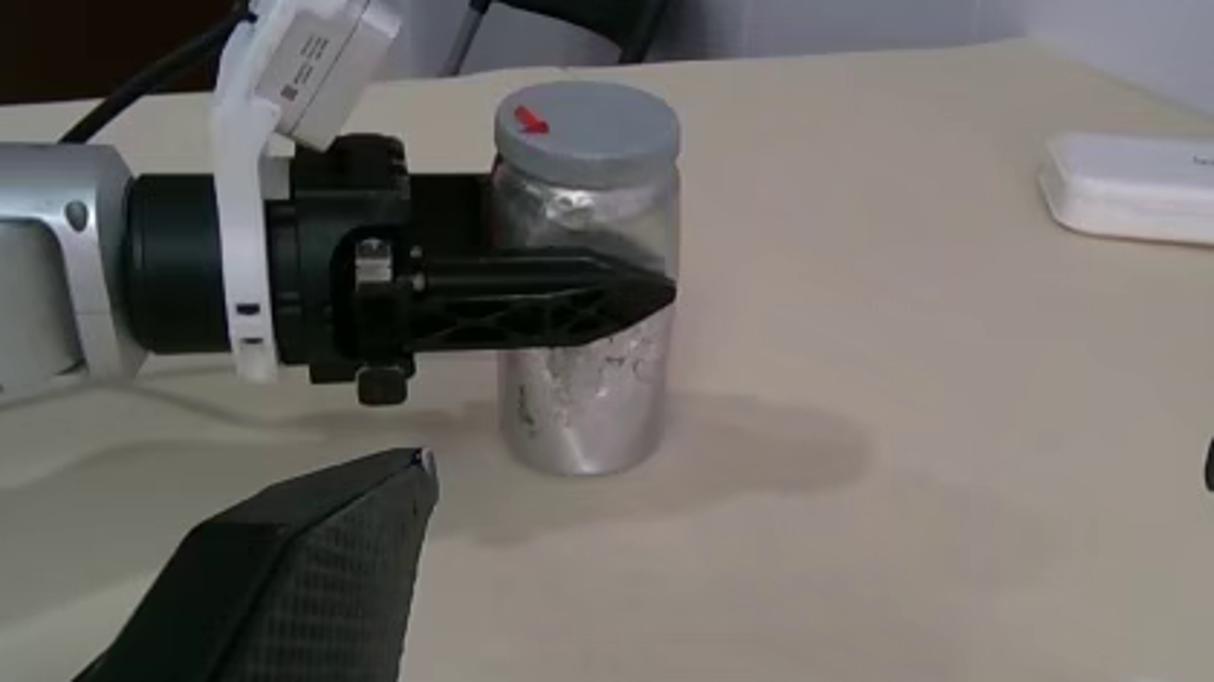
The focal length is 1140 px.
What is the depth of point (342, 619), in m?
0.08
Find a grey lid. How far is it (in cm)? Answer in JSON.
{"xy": [593, 137], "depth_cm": 29.5}
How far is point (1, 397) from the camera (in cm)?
26.4
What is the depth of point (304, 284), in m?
0.27
